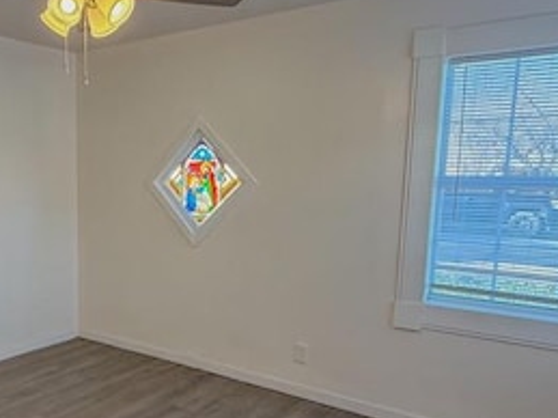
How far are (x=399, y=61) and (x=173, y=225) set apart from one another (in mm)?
1917

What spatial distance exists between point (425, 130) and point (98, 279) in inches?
113

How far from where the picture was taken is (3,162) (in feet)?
13.2

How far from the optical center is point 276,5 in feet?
12.2

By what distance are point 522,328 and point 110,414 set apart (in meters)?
2.35

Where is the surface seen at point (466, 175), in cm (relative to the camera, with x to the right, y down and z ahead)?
(95, -16, 352)

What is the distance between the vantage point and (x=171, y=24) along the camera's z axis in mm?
4015

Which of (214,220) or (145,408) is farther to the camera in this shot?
(214,220)

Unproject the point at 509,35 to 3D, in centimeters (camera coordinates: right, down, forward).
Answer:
(107, -85, 336)

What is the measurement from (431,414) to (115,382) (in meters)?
2.05

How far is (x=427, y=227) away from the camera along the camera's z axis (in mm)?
3572

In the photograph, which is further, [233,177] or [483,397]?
[233,177]

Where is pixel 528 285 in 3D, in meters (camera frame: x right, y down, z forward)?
(1.24, 0.43, 3.41)

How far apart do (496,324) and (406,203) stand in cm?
81

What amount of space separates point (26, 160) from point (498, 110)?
3.23 metres

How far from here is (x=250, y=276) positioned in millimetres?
4073

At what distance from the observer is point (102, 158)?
4658mm

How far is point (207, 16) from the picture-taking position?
3832 millimetres

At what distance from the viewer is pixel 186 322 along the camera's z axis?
4348 mm

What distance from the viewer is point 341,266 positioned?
379cm

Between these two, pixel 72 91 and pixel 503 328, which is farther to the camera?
pixel 72 91
